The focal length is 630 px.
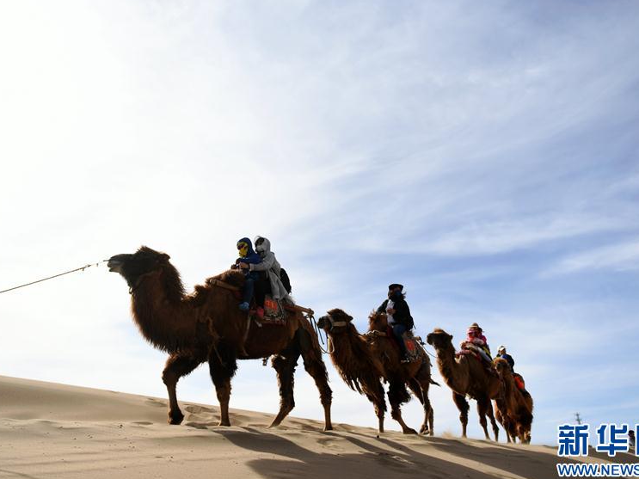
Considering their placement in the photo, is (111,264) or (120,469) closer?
(120,469)

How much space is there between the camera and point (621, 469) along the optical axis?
11.8 metres

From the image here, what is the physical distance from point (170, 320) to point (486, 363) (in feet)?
35.1

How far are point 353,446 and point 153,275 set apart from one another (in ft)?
12.7

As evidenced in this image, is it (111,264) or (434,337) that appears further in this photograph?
(434,337)

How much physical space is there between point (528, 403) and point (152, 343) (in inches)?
568

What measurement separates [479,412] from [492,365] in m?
1.32

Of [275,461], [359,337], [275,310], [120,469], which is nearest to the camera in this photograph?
[120,469]

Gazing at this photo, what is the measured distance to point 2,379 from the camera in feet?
44.7

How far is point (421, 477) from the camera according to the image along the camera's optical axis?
24.0ft

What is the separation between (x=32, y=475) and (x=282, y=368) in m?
6.87

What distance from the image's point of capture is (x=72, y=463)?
18.3 feet

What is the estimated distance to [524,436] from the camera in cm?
1921

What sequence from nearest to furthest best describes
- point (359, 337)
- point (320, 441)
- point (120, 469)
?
point (120, 469)
point (320, 441)
point (359, 337)

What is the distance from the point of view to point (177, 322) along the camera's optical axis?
940 cm

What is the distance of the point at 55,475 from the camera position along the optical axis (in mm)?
5118

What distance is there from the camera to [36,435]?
21.7ft

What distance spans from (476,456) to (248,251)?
4.97 m

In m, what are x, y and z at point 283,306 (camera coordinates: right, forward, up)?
(-0.63, 10.96, -1.18)

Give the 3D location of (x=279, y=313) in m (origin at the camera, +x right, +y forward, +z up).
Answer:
(-0.69, 10.74, -1.27)

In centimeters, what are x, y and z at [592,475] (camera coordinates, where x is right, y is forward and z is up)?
(461, 1075, -400)

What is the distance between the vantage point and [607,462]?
479 inches
